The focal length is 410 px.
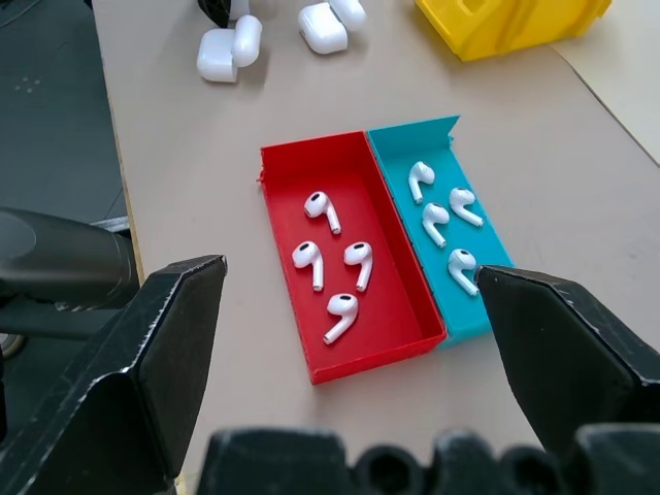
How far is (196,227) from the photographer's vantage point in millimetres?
276

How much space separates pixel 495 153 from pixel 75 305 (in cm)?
44.3

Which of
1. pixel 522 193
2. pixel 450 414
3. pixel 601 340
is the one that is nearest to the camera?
pixel 601 340

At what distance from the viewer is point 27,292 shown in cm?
38.7

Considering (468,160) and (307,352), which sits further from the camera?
(468,160)

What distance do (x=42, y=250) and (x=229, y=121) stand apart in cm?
23.0

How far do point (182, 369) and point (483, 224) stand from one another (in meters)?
0.249

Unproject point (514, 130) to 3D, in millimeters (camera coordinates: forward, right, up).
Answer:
(327, 154, 94)

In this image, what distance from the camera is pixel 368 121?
32.6 cm

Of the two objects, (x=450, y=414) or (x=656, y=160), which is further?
(x=656, y=160)

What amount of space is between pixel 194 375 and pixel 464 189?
9.58 inches

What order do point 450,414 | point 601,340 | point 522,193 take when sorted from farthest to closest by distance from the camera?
point 522,193, point 450,414, point 601,340

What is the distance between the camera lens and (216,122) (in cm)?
32.5

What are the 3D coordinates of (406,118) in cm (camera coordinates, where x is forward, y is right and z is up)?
(32.8, 6.7, 10.4)

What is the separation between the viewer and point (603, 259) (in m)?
0.276

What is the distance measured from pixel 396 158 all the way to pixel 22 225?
1.166 ft

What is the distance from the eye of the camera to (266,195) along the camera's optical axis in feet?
0.931

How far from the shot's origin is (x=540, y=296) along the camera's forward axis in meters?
0.075

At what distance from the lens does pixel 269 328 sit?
0.799 ft

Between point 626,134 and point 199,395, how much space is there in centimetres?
39.4

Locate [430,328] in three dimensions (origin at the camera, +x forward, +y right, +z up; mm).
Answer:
(227, 59, -46)

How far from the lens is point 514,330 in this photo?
8.6 cm
